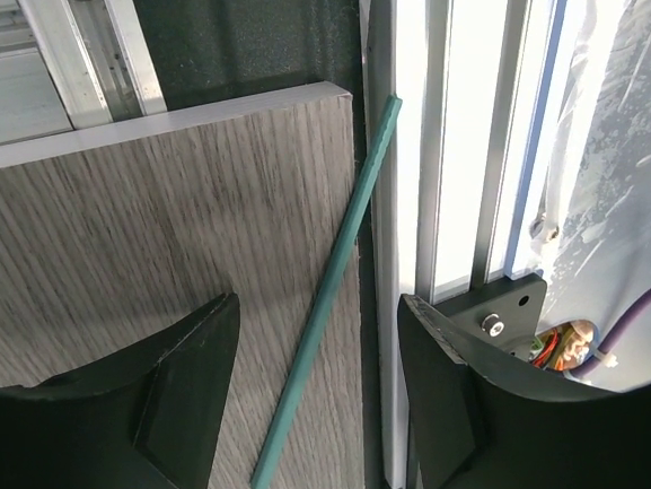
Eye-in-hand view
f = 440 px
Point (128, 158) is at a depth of 11.4 cm.
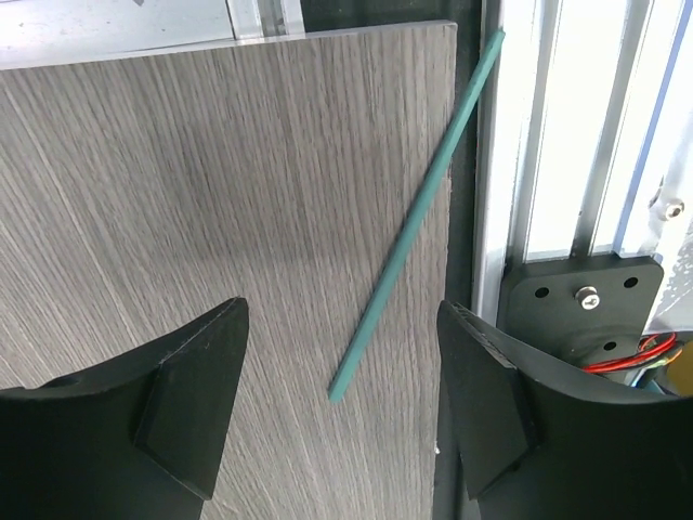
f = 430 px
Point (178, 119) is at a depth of 15.1 cm.
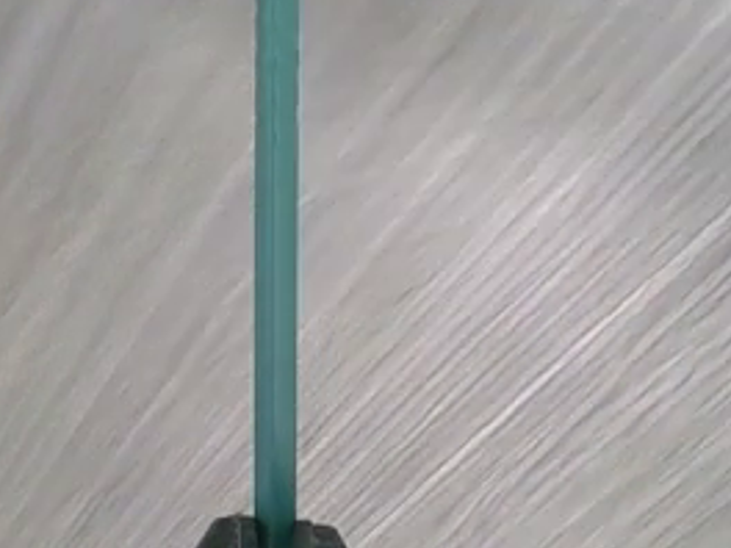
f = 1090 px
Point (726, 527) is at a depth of 27.8 cm.
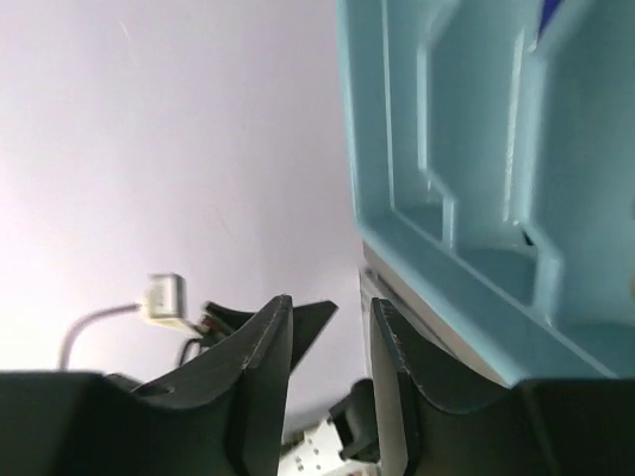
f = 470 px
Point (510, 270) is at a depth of 34.8 cm.
